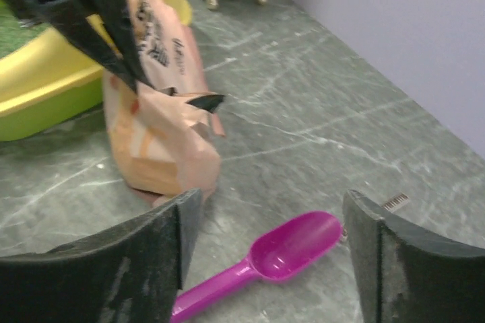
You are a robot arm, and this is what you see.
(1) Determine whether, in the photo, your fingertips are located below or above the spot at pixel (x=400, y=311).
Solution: above
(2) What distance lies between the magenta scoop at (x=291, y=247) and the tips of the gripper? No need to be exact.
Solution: 228 mm
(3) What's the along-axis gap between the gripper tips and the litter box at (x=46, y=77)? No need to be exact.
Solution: 191 mm
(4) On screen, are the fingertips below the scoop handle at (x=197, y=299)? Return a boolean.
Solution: false
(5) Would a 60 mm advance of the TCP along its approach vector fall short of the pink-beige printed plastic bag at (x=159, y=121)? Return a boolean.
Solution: true
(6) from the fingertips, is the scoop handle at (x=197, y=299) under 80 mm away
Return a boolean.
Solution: false
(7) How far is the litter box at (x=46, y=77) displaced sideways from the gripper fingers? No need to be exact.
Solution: left by 255 mm
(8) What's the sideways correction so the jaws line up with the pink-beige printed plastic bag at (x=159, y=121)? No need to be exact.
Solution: left by 96 mm
